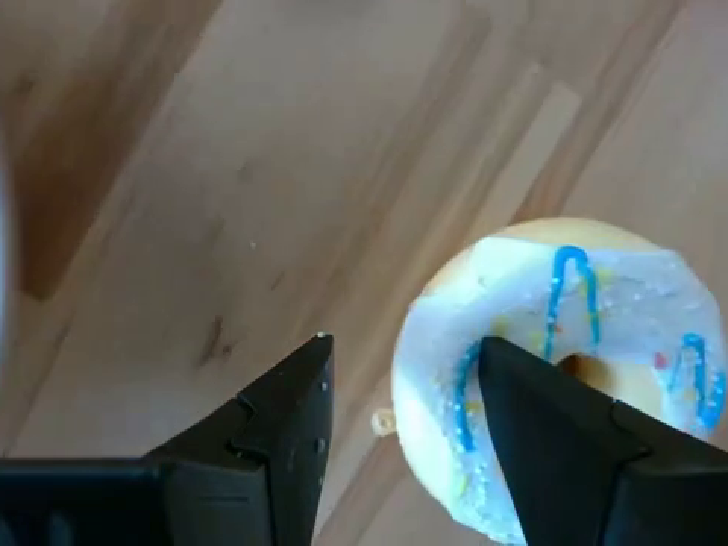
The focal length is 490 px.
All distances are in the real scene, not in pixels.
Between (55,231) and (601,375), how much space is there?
0.429 ft

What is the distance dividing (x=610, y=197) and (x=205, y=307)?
11.3 centimetres

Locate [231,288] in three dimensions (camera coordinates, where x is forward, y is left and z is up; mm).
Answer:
(123, 33, -4)

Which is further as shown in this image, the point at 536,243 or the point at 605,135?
the point at 605,135

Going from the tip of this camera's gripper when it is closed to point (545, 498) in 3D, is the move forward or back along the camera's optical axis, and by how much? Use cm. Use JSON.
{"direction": "back", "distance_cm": 3.3}

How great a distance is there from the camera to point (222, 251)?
0.398 ft

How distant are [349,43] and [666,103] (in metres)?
0.088

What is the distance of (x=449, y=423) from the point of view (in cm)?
10.7

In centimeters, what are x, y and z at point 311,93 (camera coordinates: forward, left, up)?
(11.7, 1.2, 4.3)

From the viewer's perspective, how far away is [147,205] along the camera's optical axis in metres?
0.116

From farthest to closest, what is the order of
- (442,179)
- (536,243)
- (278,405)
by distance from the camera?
(442,179)
(536,243)
(278,405)

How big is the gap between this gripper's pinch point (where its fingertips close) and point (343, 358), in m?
0.029

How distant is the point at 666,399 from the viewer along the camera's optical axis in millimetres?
109

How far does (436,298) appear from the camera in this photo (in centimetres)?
10.9

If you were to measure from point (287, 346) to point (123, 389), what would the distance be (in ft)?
0.138

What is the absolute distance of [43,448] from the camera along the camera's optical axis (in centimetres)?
12.3

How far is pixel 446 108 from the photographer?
4.85 inches

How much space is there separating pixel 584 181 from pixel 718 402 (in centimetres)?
6.3

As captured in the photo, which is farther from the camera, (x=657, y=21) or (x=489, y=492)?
(x=657, y=21)

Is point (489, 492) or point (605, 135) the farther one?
point (605, 135)

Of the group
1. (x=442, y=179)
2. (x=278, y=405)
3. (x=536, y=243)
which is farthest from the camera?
(x=442, y=179)

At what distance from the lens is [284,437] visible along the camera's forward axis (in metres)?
0.063

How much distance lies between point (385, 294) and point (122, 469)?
99 millimetres

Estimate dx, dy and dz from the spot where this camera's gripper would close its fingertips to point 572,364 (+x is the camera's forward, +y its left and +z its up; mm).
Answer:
(4, -37, -1)

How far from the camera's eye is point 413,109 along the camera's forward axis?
0.122m

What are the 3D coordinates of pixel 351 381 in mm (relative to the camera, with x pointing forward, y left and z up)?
(133, 3, -29)

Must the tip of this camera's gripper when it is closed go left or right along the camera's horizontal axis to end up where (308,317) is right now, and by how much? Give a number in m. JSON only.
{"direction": "left", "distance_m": 0.026}
